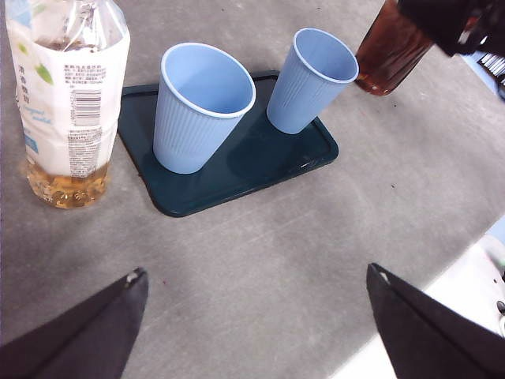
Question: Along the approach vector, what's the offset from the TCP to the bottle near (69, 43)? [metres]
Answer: 0.100 metres

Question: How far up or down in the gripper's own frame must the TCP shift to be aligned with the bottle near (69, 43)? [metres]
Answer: up 0.077 metres

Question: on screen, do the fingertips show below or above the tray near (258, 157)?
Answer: below

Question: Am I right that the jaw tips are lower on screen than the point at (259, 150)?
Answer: yes

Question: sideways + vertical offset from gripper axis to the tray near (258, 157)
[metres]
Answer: left 0.001 metres, down 0.043 metres

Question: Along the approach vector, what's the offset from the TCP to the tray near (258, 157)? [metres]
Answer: 0.312 metres

